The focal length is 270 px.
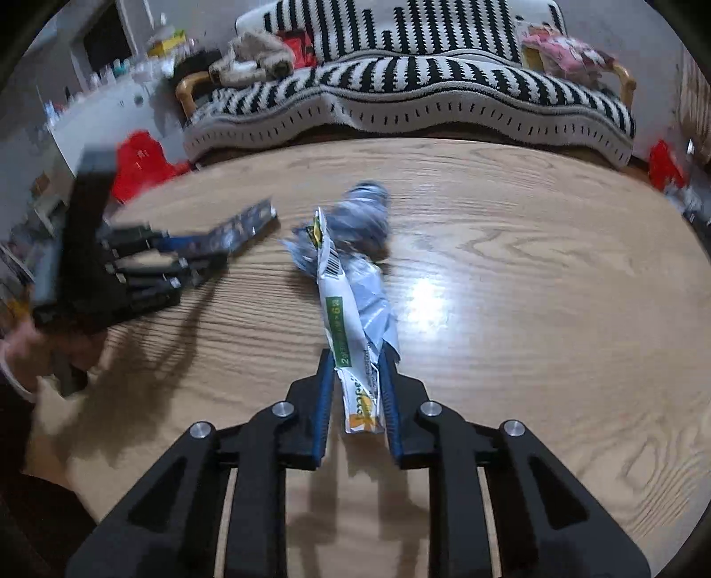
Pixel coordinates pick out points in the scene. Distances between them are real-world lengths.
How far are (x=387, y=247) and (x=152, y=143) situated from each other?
4.331ft

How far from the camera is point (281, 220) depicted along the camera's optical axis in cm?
25.8

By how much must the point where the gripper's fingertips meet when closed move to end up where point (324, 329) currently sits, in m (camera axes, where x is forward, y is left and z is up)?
(0.049, 0.022, 0.011)

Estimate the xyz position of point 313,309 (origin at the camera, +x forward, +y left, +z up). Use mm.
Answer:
(189, 30, -13)

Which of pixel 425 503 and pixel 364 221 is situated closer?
pixel 425 503

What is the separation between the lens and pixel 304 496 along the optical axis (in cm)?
11.7

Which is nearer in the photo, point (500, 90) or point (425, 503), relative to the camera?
point (425, 503)

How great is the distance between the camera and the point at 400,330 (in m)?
0.17

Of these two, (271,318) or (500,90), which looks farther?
(500,90)

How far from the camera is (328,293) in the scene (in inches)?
4.86

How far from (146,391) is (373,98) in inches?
30.82

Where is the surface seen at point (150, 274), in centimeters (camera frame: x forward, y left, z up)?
(15.1, 14.4, 1.2)

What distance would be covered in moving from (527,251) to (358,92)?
0.68m

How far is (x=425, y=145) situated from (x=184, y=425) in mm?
387

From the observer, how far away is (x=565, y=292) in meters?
0.16

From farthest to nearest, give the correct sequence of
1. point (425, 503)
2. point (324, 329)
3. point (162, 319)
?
point (162, 319) → point (324, 329) → point (425, 503)

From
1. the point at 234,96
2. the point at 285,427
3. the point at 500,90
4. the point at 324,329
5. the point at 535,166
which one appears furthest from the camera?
the point at 234,96

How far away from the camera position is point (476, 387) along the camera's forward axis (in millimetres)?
139

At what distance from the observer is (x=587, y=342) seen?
5.30 inches

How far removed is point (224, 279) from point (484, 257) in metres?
0.22

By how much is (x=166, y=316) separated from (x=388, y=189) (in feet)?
0.82

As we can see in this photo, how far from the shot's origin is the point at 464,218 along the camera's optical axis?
0.718ft

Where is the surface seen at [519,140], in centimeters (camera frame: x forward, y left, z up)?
(58.6, -46.2, 42.9)

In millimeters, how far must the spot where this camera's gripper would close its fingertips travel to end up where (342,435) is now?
45

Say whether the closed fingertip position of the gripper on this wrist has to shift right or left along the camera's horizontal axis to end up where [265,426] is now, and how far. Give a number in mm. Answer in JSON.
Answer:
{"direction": "left", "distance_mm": 28}

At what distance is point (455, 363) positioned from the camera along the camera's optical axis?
15.0 cm

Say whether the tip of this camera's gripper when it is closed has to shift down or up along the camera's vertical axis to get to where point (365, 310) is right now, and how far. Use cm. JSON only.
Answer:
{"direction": "up", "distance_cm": 2.7}
